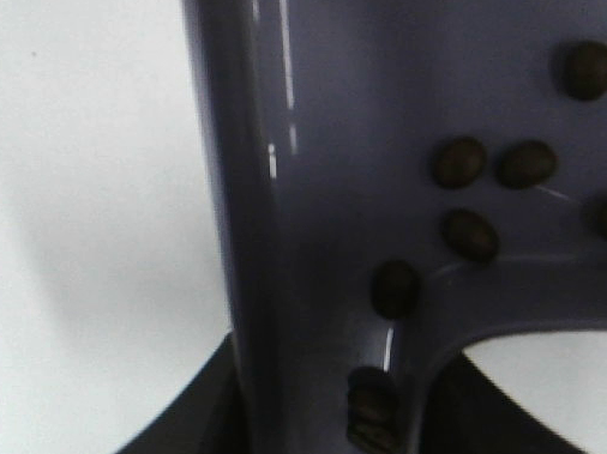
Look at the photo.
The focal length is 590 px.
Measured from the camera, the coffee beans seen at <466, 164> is 110 mm away.
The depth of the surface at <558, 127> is 108 mm.
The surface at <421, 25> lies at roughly 106 mm from the camera.
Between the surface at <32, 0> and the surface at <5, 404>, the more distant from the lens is the surface at <5, 404>.
